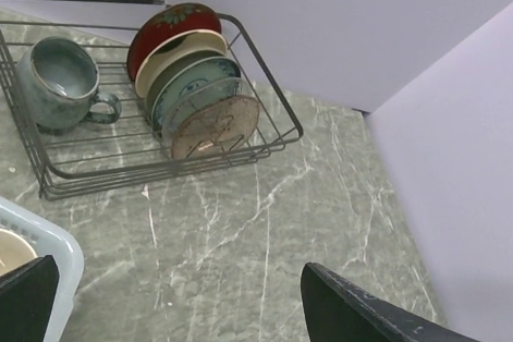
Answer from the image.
1. To push the light blue mug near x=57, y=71 off the farther of the photo's left and right edges, which side of it do I poke, right or left?
left
2. Suppose the light blue mug moved straight down the image without any sideways drift. Would it end up in the left half of the frame?
yes
